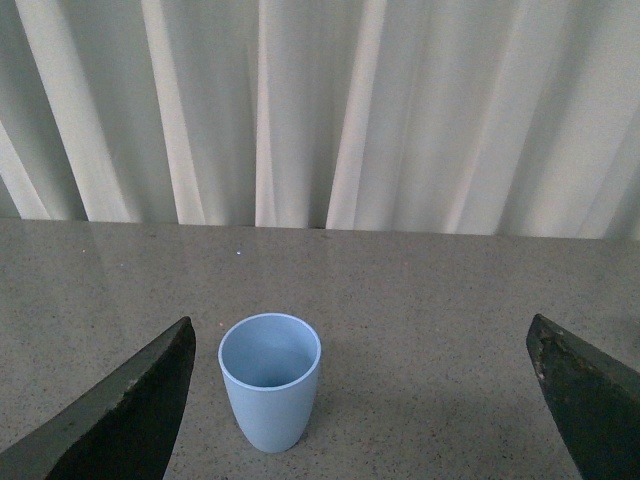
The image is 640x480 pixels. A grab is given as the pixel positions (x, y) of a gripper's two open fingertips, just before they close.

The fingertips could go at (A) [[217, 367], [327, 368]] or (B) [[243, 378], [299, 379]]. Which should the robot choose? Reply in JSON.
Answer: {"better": "A", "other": "too_narrow"}

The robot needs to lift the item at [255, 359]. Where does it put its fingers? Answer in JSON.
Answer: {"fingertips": [[214, 378], [327, 367]]}

